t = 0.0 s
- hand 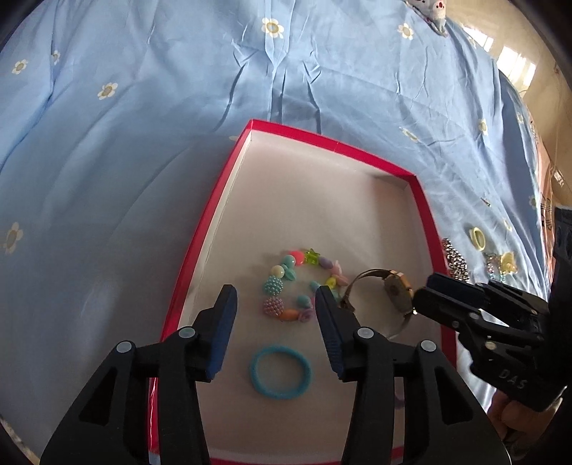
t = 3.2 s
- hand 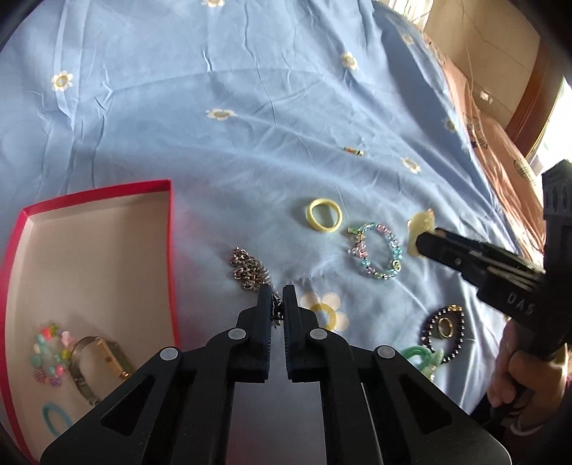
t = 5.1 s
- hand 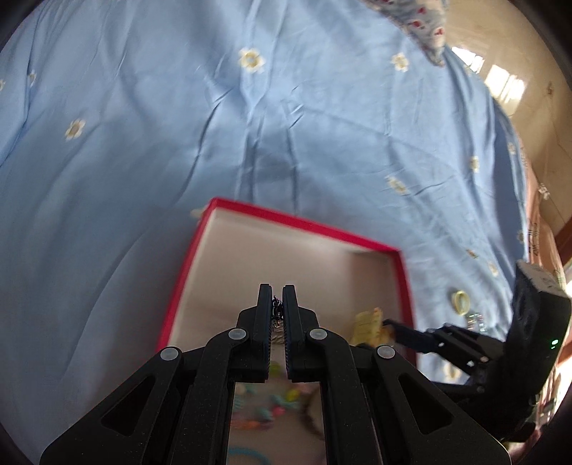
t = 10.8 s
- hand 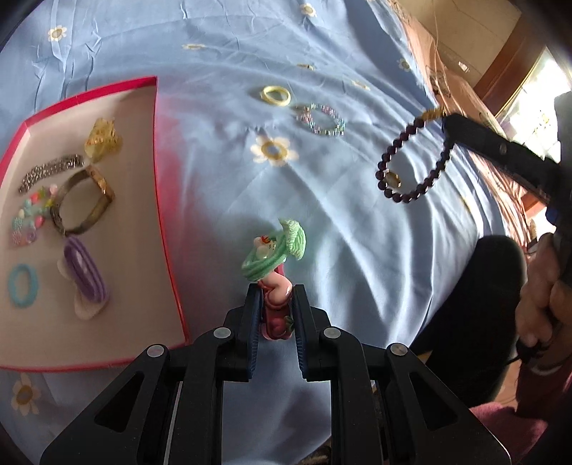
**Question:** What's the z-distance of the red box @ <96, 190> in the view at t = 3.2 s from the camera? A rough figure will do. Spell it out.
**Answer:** sixteen centimetres

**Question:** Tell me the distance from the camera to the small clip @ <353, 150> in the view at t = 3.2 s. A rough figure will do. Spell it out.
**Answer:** twenty-eight centimetres

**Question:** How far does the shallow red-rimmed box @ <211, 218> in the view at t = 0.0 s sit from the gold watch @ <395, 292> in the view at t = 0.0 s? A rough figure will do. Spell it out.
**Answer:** fifteen centimetres

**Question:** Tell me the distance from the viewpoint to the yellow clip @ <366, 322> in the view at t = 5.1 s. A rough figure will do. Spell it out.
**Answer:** sixteen centimetres

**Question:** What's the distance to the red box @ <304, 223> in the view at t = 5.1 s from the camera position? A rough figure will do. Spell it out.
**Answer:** twenty-one centimetres

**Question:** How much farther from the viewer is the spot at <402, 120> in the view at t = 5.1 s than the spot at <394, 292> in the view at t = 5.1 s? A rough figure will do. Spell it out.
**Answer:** fifteen centimetres

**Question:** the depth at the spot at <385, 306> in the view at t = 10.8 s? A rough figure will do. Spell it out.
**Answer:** fourteen centimetres

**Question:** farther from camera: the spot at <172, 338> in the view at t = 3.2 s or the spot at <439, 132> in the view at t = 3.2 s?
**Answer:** the spot at <439, 132> in the view at t = 3.2 s

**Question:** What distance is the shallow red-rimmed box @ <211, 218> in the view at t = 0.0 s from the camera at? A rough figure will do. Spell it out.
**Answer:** fifteen centimetres

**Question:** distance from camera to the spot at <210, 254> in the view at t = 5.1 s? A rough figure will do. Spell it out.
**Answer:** nineteen centimetres

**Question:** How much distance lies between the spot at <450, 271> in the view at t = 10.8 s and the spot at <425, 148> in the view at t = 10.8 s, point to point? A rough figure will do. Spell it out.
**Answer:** twenty-two centimetres

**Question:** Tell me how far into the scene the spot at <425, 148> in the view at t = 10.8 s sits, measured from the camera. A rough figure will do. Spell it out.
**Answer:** twenty-nine centimetres

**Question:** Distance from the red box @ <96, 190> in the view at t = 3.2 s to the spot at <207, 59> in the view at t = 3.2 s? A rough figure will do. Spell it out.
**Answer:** thirty-one centimetres

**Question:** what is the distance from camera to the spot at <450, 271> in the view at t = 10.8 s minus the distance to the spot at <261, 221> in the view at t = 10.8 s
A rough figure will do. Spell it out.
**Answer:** four centimetres

